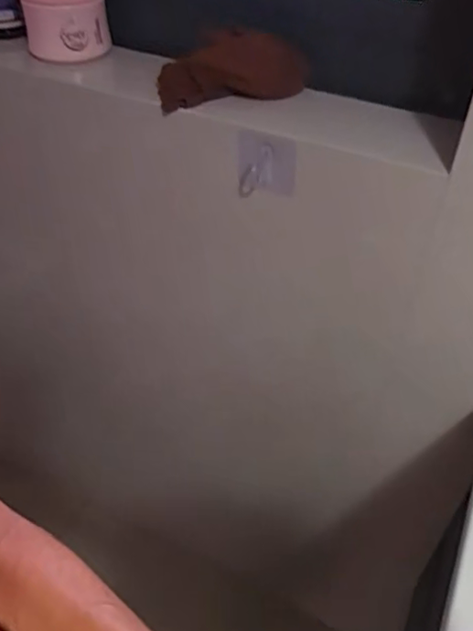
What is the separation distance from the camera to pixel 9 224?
1.019m

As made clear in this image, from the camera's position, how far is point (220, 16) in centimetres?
70.0

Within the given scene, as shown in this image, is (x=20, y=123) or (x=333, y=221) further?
(x=20, y=123)

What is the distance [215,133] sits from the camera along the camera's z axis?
0.615 metres

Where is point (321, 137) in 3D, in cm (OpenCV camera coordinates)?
(8.8, -18.4, 60.1)

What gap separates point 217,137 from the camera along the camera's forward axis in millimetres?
620

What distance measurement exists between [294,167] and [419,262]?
173 mm

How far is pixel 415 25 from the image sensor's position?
0.576m

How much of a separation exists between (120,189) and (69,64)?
0.568ft

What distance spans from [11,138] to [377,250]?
1.794 feet

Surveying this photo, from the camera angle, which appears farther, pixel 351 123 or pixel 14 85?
pixel 14 85

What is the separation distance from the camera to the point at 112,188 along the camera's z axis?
817 millimetres

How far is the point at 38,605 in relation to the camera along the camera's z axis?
0.336m

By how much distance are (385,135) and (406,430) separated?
40.3 cm

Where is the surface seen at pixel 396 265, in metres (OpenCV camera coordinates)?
(0.179, -0.056, 0.649)

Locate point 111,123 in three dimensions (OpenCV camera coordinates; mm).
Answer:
(-151, -232, 705)

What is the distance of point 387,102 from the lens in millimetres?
649

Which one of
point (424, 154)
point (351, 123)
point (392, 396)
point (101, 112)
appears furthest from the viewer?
point (392, 396)

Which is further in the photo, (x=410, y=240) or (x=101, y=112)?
(x=101, y=112)

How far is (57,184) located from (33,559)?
644 millimetres

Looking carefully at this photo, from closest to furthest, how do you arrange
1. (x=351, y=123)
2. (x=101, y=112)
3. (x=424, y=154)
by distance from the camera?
1. (x=424, y=154)
2. (x=351, y=123)
3. (x=101, y=112)

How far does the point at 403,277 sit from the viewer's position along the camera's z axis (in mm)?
660

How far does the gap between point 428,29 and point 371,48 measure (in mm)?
59
